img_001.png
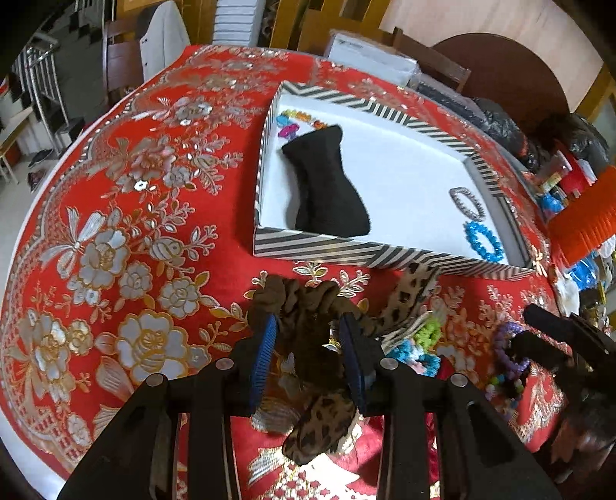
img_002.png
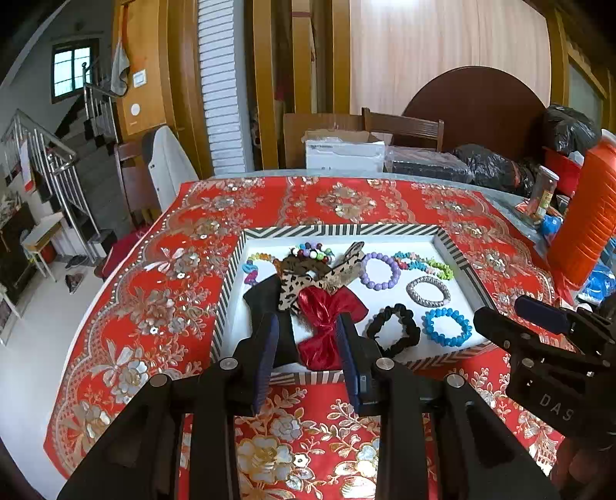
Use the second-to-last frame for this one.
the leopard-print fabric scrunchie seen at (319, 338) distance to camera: 126 mm
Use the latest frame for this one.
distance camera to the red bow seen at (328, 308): 256 mm
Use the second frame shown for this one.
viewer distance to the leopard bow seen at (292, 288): 248 mm
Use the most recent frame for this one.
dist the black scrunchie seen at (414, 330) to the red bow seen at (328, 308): 104 mm
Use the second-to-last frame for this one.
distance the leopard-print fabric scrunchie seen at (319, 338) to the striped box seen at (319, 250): 55 mm
